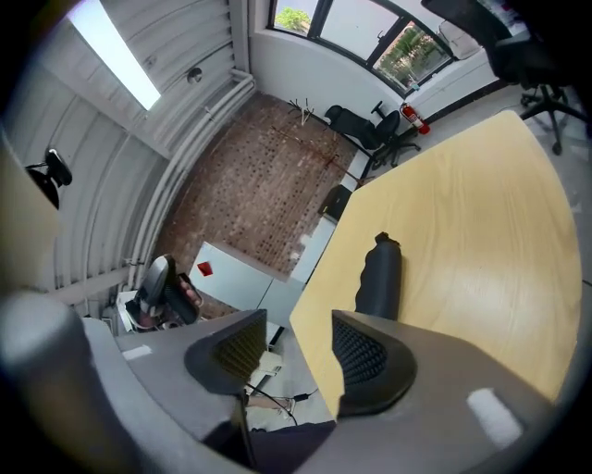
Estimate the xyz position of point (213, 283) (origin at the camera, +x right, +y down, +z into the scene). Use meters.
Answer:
(-0.882, 0.464, 1.329)

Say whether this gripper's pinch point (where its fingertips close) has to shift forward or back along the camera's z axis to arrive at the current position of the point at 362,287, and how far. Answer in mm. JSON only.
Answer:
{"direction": "forward", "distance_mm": 97}

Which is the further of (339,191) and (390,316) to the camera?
(339,191)

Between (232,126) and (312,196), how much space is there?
1.752m

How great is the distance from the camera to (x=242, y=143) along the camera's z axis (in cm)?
183.4

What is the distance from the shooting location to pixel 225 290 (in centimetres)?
136.1

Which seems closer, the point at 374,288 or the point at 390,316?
the point at 390,316

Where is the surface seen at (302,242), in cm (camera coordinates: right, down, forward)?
(9.1, 3.0, 213.4)

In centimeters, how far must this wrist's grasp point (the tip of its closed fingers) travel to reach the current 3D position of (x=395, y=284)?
16.6

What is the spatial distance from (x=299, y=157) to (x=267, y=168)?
52.6cm

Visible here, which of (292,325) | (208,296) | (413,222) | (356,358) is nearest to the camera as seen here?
(356,358)

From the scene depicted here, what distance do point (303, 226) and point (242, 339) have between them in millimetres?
2068

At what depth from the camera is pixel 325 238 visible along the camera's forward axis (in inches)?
85.40

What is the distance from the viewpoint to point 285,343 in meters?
1.817

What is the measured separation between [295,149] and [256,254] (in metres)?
1.747

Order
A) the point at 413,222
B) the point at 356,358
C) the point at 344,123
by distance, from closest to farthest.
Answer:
1. the point at 356,358
2. the point at 413,222
3. the point at 344,123

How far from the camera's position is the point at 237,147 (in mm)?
1823

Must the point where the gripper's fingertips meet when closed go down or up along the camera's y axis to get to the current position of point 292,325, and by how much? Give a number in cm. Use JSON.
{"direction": "down", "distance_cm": 25.3}

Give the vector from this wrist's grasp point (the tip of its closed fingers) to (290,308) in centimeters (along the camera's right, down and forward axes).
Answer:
(-5.3, 75.2, 143.8)

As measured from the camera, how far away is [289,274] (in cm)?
213.6

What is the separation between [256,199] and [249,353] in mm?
2064

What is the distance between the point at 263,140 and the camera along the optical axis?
1.888 meters

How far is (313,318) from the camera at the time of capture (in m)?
0.372

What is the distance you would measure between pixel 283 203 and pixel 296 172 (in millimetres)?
527

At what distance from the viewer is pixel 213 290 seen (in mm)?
1330

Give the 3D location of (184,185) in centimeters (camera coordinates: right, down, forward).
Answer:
(-168.6, -82.6, 170.7)

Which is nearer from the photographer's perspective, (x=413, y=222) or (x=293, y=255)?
(x=413, y=222)
